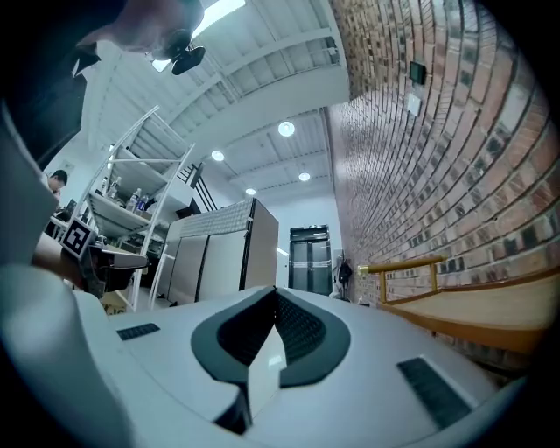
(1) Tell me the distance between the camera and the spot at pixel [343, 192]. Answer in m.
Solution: approximately 3.26m
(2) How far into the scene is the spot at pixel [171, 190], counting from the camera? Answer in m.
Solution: approximately 3.01m
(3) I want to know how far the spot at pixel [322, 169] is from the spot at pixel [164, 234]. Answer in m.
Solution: approximately 6.97m
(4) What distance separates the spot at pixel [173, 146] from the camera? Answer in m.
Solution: approximately 1.08m
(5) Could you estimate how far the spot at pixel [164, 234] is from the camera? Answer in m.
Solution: approximately 3.55m
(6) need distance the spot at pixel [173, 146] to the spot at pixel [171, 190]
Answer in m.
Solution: approximately 2.62m
